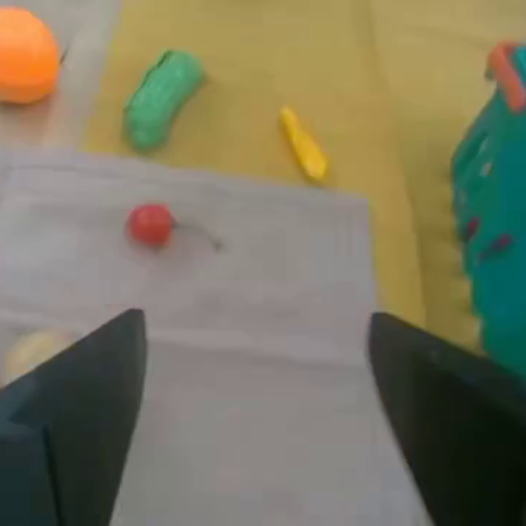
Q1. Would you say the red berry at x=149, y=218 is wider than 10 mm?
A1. yes

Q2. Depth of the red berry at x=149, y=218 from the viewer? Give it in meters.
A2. It's about 0.266 m away.

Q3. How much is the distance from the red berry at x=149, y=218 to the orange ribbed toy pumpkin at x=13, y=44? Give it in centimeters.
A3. Close to 13.1 cm.

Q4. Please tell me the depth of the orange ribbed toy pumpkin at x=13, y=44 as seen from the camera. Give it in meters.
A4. Estimated at 0.276 m.

